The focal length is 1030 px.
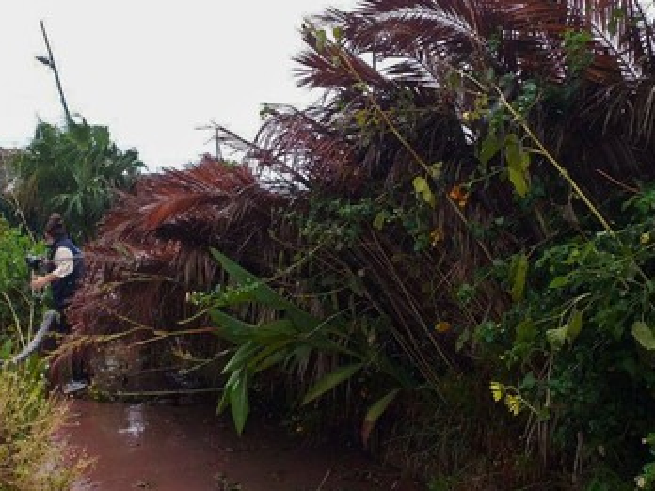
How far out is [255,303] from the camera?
645cm

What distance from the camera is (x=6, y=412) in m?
4.49

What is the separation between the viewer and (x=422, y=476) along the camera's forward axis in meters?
5.94

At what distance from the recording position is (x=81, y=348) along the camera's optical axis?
7497mm

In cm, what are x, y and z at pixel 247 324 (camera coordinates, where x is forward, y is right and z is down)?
(608, -47, 47)

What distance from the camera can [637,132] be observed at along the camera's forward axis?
181 inches

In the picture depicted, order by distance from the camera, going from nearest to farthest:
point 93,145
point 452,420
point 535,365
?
1. point 535,365
2. point 452,420
3. point 93,145

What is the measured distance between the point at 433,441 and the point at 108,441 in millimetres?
2472

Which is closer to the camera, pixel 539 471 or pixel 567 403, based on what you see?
pixel 567 403

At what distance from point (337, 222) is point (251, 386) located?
1510mm

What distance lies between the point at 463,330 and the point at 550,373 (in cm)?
105

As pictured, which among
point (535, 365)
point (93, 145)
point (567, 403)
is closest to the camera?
point (567, 403)

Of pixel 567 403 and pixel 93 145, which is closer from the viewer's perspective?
pixel 567 403

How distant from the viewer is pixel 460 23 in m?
5.20

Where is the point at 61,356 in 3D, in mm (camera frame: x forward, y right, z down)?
(7219, -1880, 782)

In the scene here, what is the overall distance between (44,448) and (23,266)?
596cm

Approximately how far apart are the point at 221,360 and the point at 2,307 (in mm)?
3502

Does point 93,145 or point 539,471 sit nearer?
point 539,471

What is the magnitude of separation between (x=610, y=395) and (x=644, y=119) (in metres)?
1.22

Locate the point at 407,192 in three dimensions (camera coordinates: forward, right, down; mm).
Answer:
(5465, 418, -274)

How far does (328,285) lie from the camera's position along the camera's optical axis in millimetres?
6137

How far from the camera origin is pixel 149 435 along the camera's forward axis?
23.7 feet

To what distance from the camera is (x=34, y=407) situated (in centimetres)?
494
